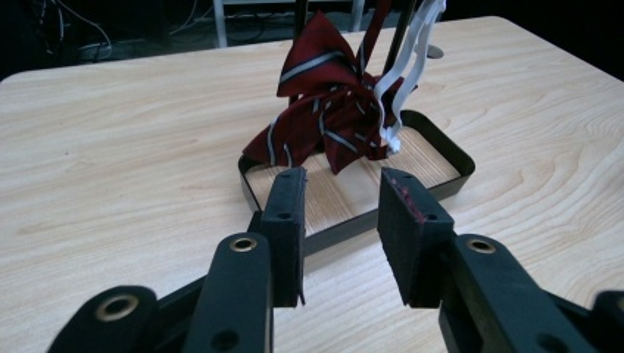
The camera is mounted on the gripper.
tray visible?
Yes.

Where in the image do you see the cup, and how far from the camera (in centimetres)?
I can't find the cup in this picture.

